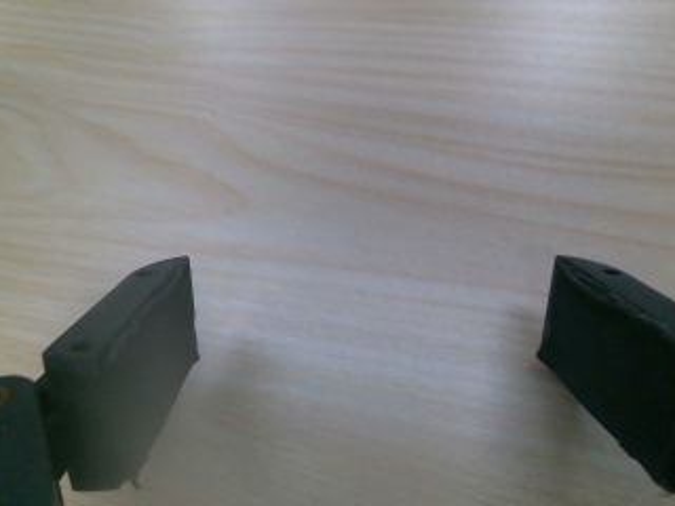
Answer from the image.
Input: How far is the spot at (199, 98) from where the picture was taken?
(a) 15.4 centimetres (b) 24.0 centimetres (c) 9.9 centimetres (d) 37.4 centimetres
Output: a
Input: Compare the depth of the spot at (43, 165) and the spot at (359, 294); which is closer to the camera?
(a) the spot at (43, 165) (b) the spot at (359, 294)
Output: b
Input: Who is nearer to the camera, the spot at (642, 49) or the spot at (237, 437)?
(a) the spot at (237, 437) (b) the spot at (642, 49)
Output: a
Input: What is the Euclidean distance between the spot at (450, 380) and the spot at (359, 294)?
(a) 5.9 centimetres (b) 3.0 centimetres (c) 1.6 centimetres
Output: b
Input: How far away does the spot at (450, 380) sit from the point where this was shot?
(a) 16.3 centimetres (b) 37.3 centimetres (c) 24.6 centimetres (d) 10.7 centimetres
Output: d
Input: What depth does the camera see the spot at (357, 420) at?
(a) 14.7 centimetres (b) 28.9 centimetres (c) 20.6 centimetres (d) 10.5 centimetres
Output: d
